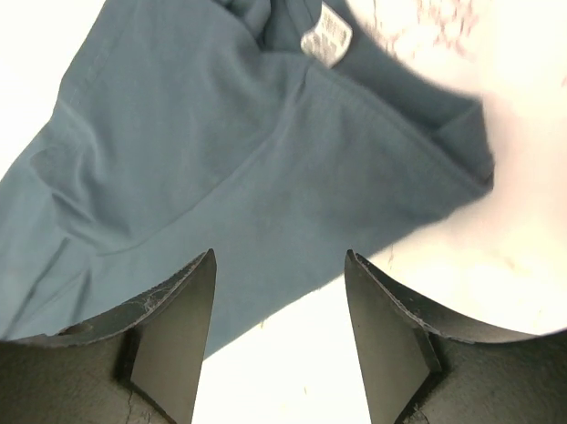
distance from camera to the point at (502,135): 17.7 cm.
depth of the small white tag located at (324,35): 20.9 cm.
camera depth of the point at (440,81): 18.6 cm.
spatial distance the small white tag located at (324,35) to the point at (95,119): 18.4 cm.
closest between the point at (142,296) and the point at (95,119): The point at (142,296).
the point at (110,118) observed depth: 26.6 cm.
